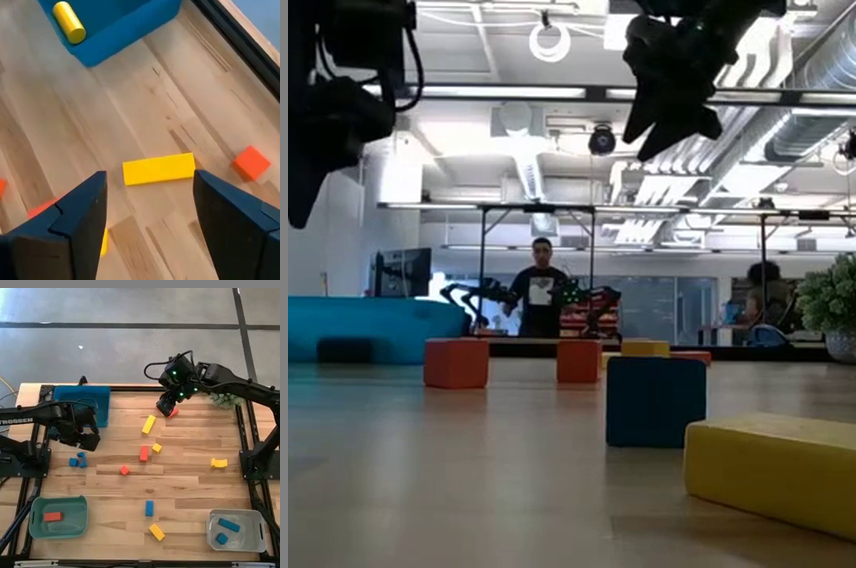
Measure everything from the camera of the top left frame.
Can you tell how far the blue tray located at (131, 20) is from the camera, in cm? around 34.2 centimeters
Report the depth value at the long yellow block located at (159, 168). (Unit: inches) around 12.9 inches
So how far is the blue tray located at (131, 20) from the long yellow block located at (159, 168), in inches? around 7.7 inches
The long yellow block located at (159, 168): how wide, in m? around 0.031 meters
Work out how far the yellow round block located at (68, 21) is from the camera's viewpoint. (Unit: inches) around 15.3 inches
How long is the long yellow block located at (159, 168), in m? around 0.091 meters
